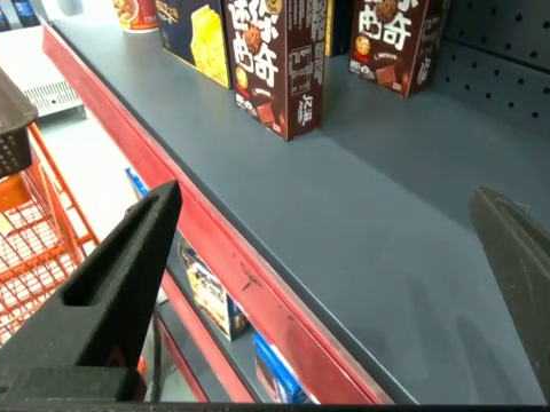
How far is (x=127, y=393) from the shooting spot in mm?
62

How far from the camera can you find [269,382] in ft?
1.716

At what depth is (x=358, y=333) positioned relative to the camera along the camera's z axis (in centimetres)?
22.7

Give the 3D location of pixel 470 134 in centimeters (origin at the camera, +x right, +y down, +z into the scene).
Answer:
(19.5, -7.1, 36.1)

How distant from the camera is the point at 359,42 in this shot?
0.441m

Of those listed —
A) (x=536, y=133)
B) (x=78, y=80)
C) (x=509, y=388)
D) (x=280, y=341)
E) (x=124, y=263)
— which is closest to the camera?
(x=124, y=263)

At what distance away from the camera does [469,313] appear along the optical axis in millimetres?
230

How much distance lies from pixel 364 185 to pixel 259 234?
0.330 ft

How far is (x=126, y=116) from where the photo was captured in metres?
0.409

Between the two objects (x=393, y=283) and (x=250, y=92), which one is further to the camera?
(x=250, y=92)

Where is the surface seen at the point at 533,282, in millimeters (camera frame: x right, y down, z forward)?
(61, 18, 84)

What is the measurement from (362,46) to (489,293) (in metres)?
0.322

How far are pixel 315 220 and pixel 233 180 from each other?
0.275 feet

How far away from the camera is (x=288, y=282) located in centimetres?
26.1

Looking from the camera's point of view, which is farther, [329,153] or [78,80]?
[78,80]

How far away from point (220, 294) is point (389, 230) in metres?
0.340

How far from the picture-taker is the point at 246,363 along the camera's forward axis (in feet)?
1.964

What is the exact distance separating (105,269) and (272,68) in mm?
276

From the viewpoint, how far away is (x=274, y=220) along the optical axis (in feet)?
0.966

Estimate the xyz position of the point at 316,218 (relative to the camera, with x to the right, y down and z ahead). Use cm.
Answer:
(3.3, 1.0, 29.4)

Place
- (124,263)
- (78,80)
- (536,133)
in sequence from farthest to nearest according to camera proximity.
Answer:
(78,80)
(536,133)
(124,263)

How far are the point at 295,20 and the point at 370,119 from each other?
0.450 ft
